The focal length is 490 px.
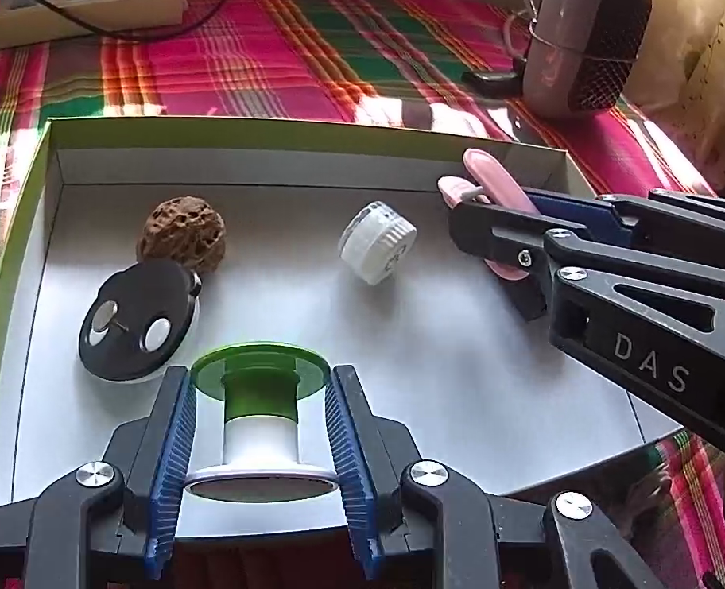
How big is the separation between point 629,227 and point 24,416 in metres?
0.202

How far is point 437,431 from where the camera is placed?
0.163 m

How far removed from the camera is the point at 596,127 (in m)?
0.358

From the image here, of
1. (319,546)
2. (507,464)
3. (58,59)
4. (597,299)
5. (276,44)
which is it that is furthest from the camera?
(276,44)

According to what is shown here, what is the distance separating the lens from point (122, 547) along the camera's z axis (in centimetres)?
6.4

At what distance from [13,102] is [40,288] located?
0.453 ft

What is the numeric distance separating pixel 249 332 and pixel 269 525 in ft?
0.214

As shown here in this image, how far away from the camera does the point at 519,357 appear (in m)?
0.191

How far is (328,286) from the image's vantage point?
183 millimetres

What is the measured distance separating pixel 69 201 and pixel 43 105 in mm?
86

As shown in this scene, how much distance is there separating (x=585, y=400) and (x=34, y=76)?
330 millimetres

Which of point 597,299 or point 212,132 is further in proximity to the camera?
point 212,132

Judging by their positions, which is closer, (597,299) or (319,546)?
(597,299)

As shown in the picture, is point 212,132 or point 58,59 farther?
point 58,59

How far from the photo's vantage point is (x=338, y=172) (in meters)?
0.206

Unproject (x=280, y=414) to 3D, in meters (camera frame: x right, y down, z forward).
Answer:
(-0.017, 0.027, 0.105)

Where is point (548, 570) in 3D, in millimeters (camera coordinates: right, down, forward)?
(34, 46, 70)

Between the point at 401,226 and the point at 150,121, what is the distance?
101 mm

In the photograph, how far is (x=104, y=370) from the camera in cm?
12.3

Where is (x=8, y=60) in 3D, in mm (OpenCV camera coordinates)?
(-215, -146, 220)

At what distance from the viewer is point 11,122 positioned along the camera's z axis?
189 millimetres

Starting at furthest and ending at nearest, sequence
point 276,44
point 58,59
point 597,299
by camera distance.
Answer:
point 276,44 → point 58,59 → point 597,299

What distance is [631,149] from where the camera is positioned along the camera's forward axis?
0.360 metres
